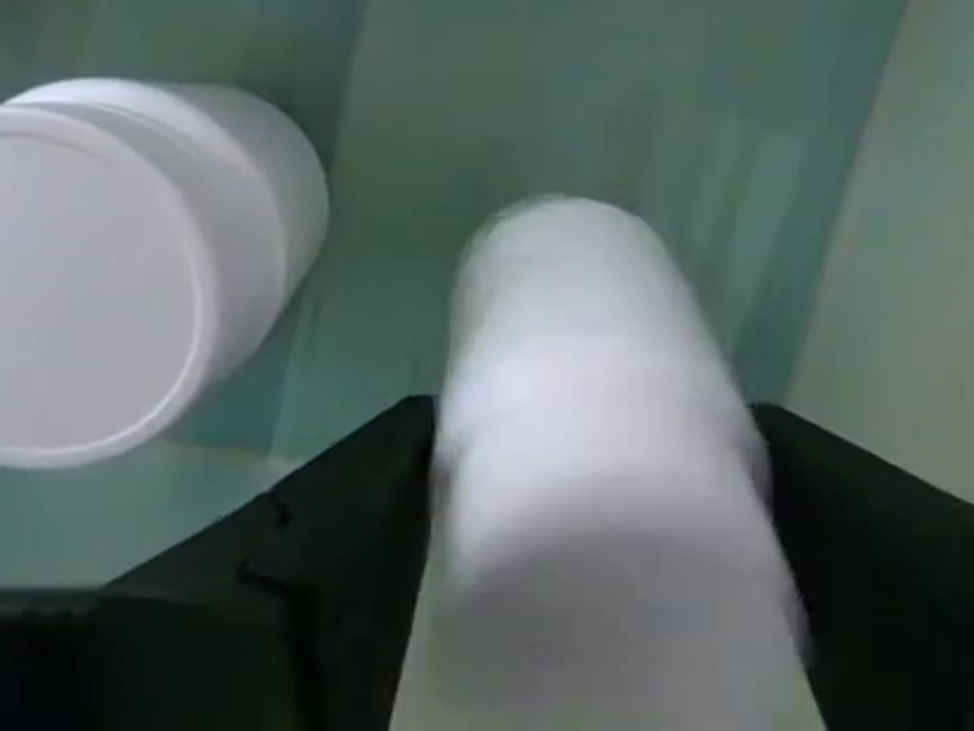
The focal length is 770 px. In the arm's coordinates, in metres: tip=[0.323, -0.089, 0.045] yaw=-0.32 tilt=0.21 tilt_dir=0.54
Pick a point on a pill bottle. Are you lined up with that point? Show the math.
Pill bottle: at (598, 472)
Going straight down, the gripper lands at: (602, 443)
Offset right in the image: about -0.007 m
Offset up in the image: about 0.008 m (measured parallel to the ground, though from here the point appears below the landing spot)
Image right, in the arm's axes = (cos(yaw), sin(yaw)) = (cos(-0.32), sin(-0.32)) = (0.949, -0.315)
Image up, in the arm's axes = (-sin(yaw), cos(yaw)) = (0.315, 0.949)
Move = offset right * image right + offset up * image up = -0.007 * (0.949, -0.315) + 0.008 * (0.315, 0.949) = (-0.004, 0.010) m
New position = tip + move = (0.323, -0.089) + (-0.004, 0.010) = (0.319, -0.079) m
Length of the move = sqrt((-0.004)^2 + 0.010^2) = 0.011 m
Lined up (within 0.02 m)? 0.011 < 0.02, so yes
